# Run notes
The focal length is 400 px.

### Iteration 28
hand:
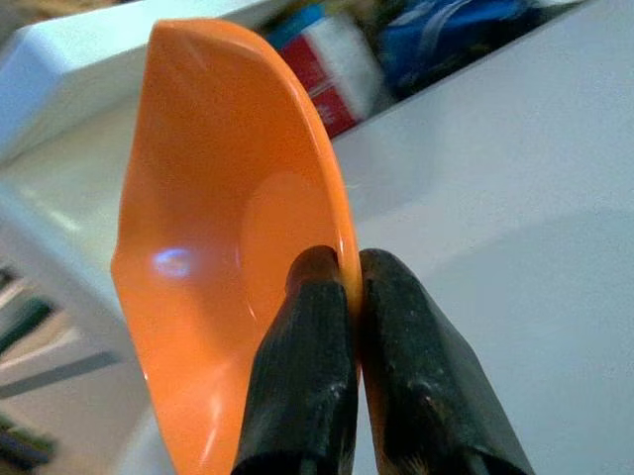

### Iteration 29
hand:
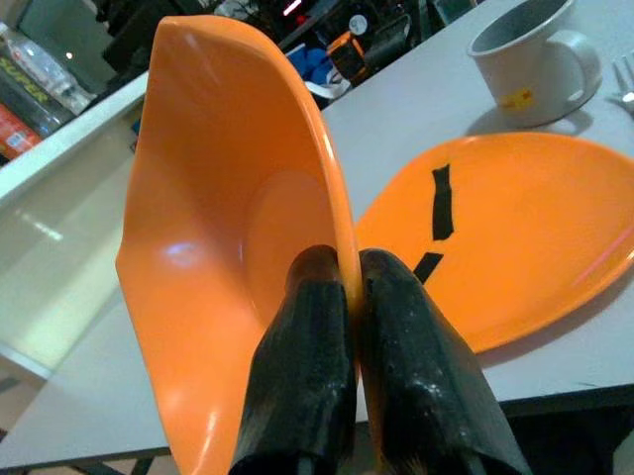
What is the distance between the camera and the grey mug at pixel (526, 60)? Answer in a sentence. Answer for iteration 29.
Along the camera's viewing axis, the grey mug at pixel (526, 60) is 29.7 cm out.
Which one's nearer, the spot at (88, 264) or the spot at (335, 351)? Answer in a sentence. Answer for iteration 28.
Of the spot at (88, 264) and the spot at (335, 351), the camera is closer to the spot at (335, 351).
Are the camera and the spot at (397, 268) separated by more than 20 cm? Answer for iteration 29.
Nope
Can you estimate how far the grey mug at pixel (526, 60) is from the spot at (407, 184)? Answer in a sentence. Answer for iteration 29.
The direct distance between the spot at (407, 184) and the grey mug at pixel (526, 60) works out to 13.1 cm.
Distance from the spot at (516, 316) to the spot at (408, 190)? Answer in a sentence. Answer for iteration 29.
From the spot at (408, 190) to the spot at (516, 316) it is 17.1 cm.
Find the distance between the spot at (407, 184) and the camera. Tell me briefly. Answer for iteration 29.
The spot at (407, 184) is at a depth of 36.7 cm.
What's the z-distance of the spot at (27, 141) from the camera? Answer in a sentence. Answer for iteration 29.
The distance between the lens and the spot at (27, 141) is 75.6 cm.
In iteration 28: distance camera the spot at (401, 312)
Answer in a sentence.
Seen from the camera, the spot at (401, 312) lies at a depth of 6.7 cm.
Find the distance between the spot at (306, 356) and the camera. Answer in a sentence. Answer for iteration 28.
From the lens, the spot at (306, 356) is about 6.0 cm away.
